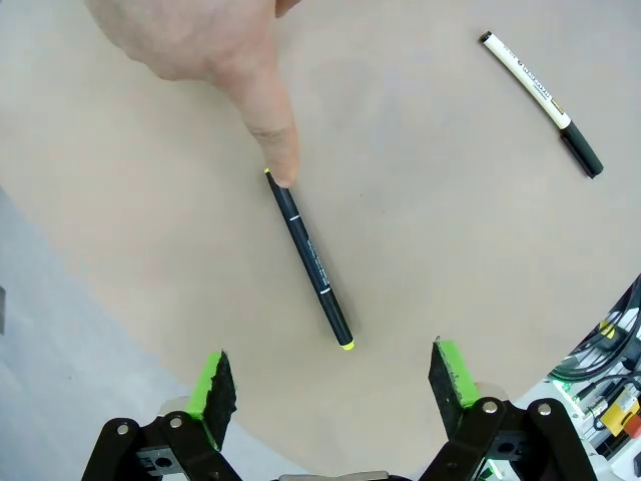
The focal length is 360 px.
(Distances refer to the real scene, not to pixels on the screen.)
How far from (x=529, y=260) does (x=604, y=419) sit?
480 millimetres

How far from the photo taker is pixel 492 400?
93 millimetres

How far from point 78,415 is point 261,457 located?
96.8cm

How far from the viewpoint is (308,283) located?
9.65 inches

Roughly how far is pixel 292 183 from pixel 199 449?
0.570 feet

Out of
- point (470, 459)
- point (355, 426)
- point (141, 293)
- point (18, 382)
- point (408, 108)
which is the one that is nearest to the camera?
point (470, 459)

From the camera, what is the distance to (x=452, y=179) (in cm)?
22.8

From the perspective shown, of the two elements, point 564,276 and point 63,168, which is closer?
point 63,168

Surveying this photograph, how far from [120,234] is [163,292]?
0.172 ft

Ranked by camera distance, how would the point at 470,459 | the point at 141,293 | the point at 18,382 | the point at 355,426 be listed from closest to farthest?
the point at 470,459 < the point at 141,293 < the point at 355,426 < the point at 18,382

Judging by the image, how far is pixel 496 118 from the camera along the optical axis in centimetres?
21.7

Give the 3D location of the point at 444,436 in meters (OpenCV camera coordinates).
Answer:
(0.115, 0.176, 0.288)

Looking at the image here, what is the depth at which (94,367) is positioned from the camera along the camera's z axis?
48.90 inches

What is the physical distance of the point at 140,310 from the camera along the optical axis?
0.820 feet

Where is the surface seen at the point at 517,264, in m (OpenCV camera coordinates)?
(0.150, 0.015, 0.245)

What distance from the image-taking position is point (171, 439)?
85 mm

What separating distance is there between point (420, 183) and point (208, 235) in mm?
144

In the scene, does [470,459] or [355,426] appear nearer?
[470,459]

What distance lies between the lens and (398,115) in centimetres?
21.7

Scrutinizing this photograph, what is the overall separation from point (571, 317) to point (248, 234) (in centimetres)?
27.9

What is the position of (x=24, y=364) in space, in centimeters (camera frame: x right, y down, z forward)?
(-141.1, 57.3, 125.3)

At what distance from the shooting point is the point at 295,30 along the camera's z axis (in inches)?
7.93
